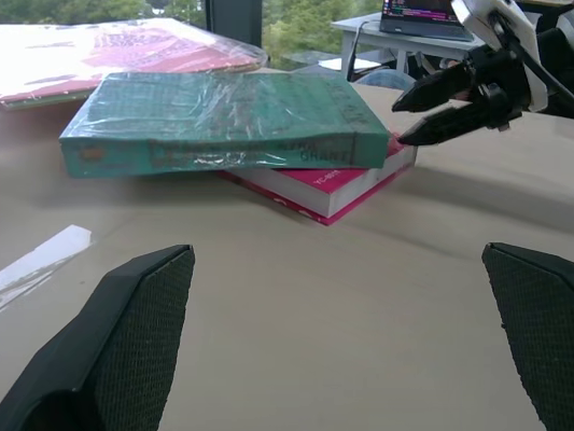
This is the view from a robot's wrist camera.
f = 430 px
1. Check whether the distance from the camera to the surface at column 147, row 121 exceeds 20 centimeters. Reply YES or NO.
YES
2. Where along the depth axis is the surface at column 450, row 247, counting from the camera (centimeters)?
30.3 centimeters
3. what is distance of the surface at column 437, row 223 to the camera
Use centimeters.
33.0 centimeters
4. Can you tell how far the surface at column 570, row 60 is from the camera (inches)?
12.0 inches
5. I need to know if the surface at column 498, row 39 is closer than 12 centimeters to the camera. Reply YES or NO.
NO
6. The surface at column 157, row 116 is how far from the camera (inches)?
13.1 inches
